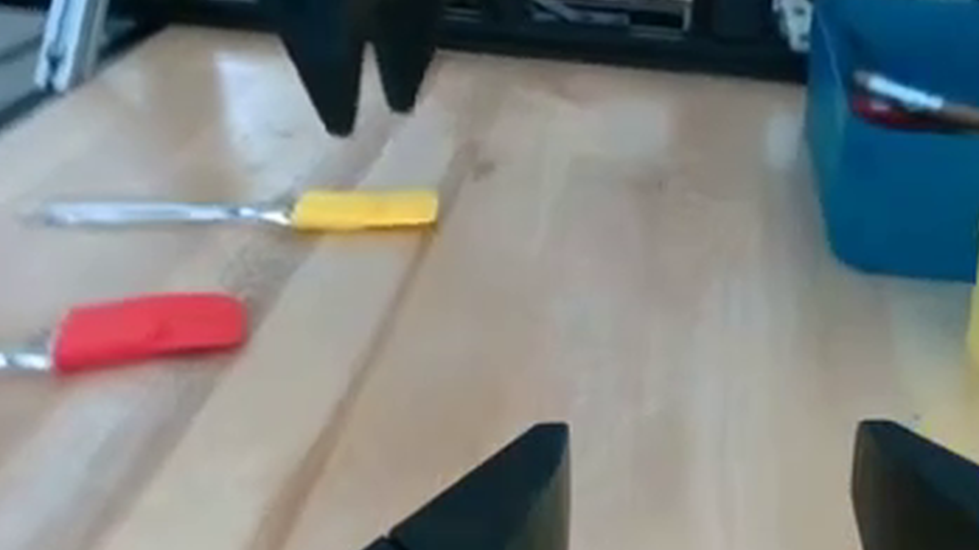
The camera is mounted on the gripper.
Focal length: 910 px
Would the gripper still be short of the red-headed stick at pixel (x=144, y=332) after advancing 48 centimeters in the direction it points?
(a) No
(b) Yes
a
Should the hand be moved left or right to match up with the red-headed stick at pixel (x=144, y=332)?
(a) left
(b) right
a
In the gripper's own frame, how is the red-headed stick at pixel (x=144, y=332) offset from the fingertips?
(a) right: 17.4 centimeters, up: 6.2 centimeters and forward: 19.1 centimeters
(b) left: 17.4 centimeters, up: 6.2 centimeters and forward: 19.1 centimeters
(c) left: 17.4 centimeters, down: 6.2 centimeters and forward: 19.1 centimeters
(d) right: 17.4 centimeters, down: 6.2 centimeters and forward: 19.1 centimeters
c
